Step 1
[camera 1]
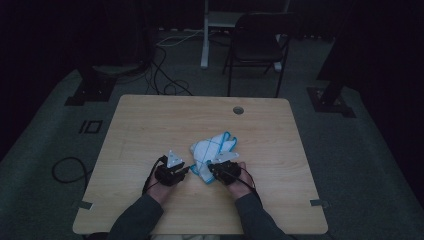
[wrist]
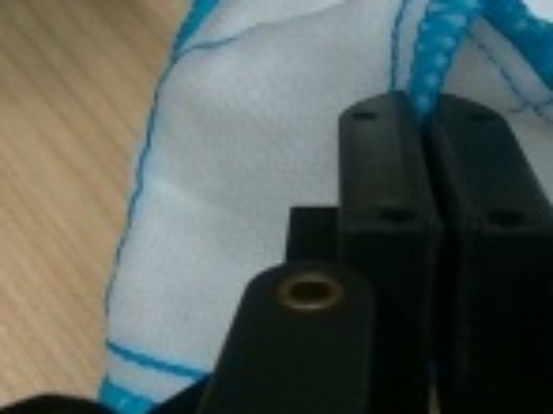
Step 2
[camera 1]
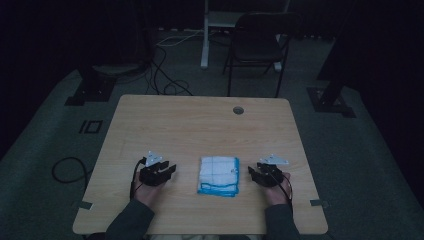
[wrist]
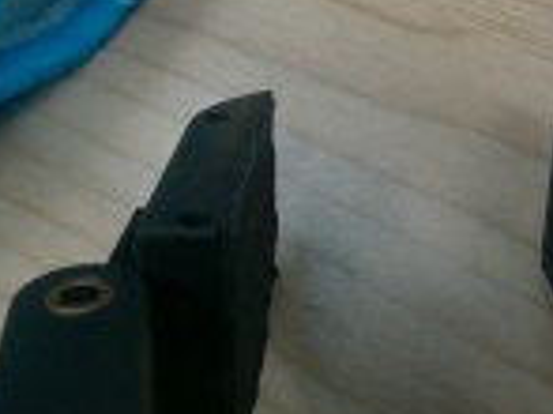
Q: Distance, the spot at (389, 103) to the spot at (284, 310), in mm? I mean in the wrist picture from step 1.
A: 38 mm
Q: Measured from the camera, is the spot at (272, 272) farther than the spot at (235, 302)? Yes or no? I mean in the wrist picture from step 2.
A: yes
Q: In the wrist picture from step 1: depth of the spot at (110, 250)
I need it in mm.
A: 146 mm
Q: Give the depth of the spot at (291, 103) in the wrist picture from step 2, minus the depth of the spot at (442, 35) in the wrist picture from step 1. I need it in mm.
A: 30 mm
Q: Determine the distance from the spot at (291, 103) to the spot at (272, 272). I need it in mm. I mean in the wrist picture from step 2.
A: 29 mm
